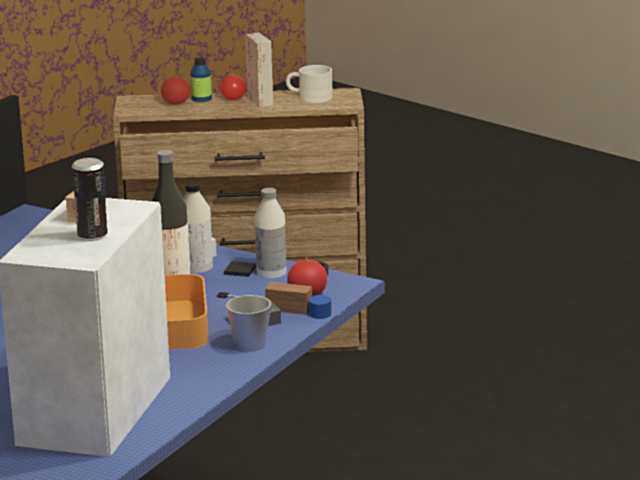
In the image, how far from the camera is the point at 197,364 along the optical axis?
3641 mm

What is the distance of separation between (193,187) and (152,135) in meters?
0.942

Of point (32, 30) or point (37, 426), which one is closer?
point (37, 426)

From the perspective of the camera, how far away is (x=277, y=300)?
12.605 feet

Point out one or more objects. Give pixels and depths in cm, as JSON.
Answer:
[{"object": "bottle", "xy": [198, 229], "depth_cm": 400.4}, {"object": "block", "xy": [289, 297], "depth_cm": 383.1}]

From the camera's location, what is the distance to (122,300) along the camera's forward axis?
3313 mm

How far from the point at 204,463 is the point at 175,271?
0.939 metres

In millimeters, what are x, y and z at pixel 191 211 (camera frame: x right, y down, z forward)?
(-265, -59, 3991)

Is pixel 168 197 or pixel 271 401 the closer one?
pixel 168 197

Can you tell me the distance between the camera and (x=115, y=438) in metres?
3.336

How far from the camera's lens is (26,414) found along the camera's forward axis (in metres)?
3.330

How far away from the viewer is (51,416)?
3.318 meters

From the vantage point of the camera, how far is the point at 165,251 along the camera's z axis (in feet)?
12.740

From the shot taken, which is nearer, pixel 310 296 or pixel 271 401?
pixel 310 296

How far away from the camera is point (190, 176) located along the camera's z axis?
4.947 meters

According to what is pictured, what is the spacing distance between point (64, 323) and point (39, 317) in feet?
0.148

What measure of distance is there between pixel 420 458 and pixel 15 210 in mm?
1156

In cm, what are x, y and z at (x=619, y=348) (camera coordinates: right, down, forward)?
(81.3, 29.4, 524.6)
